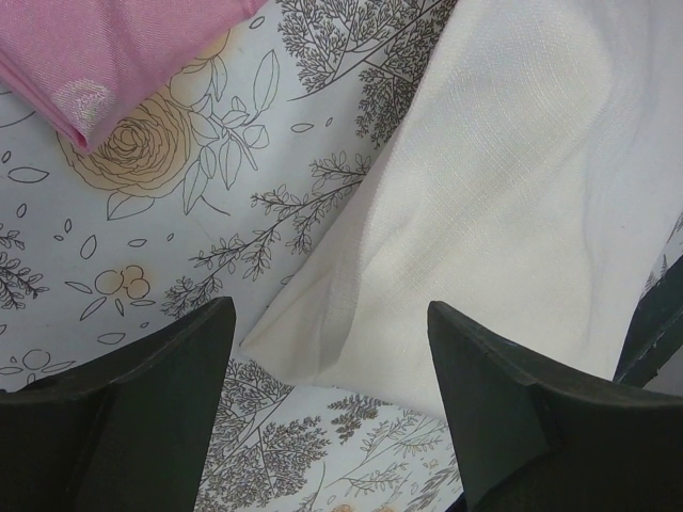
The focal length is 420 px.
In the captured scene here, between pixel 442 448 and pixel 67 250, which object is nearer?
pixel 67 250

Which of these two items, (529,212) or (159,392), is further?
(529,212)

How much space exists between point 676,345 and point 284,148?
0.450 m

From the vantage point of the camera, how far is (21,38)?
98 mm

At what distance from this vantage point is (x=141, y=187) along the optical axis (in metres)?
0.139

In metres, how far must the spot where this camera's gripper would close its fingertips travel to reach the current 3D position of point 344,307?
0.009

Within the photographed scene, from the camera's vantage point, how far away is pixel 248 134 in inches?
5.84

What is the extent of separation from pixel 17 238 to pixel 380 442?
0.690ft

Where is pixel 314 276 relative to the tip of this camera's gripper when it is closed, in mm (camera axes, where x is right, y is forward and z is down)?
(-6, 24, -11)

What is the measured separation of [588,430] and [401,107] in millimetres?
144

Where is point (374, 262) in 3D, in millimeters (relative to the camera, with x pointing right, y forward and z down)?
(17, 169, 1)

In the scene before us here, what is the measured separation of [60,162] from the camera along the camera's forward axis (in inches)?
4.97

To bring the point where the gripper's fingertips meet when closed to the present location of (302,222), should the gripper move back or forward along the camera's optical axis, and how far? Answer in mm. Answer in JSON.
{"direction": "forward", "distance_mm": 22}

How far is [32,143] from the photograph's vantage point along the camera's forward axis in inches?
4.78

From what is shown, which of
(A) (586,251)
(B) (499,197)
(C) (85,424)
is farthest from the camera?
(A) (586,251)

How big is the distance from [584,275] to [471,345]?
164mm

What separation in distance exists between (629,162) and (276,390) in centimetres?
23.1

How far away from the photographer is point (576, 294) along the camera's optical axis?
0.231 meters

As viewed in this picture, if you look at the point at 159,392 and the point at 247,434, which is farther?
the point at 247,434

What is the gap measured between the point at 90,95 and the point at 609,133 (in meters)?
0.225

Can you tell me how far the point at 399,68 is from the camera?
0.541ft

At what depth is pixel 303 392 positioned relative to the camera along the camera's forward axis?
20.7cm

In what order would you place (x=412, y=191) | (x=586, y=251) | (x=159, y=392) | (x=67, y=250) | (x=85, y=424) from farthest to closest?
(x=586, y=251) → (x=412, y=191) → (x=67, y=250) → (x=159, y=392) → (x=85, y=424)

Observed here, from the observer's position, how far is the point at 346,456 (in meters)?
0.241

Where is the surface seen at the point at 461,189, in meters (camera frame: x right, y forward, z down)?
(0.053, 0.174, -0.029)

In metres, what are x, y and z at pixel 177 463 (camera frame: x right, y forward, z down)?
(-0.037, 0.099, 0.049)

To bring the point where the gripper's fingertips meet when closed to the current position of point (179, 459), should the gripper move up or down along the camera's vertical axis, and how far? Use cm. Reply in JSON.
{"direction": "down", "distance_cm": 3.0}
